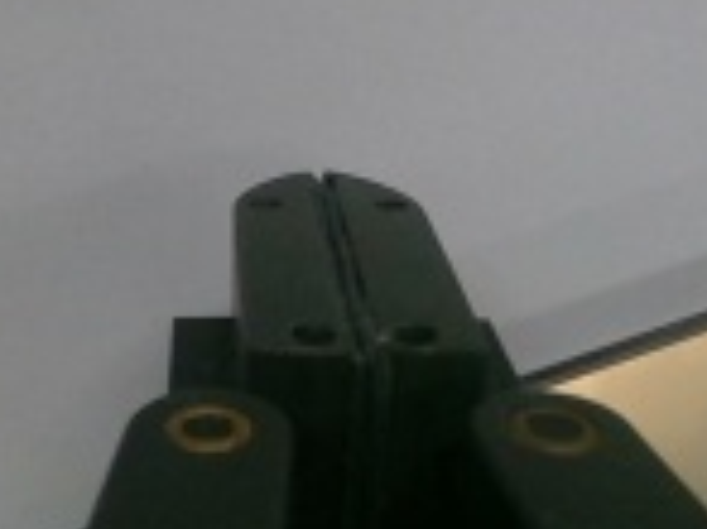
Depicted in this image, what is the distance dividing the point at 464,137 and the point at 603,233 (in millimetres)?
20

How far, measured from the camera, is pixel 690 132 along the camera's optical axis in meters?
0.133

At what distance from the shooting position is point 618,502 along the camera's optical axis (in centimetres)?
6.7

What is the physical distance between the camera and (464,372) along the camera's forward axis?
0.256 feet

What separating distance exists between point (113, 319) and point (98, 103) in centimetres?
2.9

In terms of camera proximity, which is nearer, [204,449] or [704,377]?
[204,449]

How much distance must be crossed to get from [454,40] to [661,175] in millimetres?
30

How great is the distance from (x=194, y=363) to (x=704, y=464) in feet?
0.151

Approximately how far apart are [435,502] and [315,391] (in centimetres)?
1.2

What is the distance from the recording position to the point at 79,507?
0.108 m

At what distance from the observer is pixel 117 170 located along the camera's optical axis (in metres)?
0.123

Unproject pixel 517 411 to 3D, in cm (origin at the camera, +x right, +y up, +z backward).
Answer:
(1.1, -1.0, -7.6)

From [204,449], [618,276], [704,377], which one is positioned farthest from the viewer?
[618,276]

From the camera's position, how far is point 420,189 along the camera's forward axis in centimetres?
12.6

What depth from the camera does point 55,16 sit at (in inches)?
5.11

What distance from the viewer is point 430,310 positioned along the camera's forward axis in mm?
83

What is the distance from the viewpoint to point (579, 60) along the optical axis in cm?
13.5

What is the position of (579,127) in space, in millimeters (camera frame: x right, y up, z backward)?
(27, 17, -132)

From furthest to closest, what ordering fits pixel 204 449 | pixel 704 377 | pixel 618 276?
pixel 618 276 → pixel 704 377 → pixel 204 449

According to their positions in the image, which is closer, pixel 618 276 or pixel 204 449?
pixel 204 449

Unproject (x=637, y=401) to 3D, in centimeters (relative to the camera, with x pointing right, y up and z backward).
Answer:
(2.5, -1.2, -9.9)

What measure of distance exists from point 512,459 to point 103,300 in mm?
61
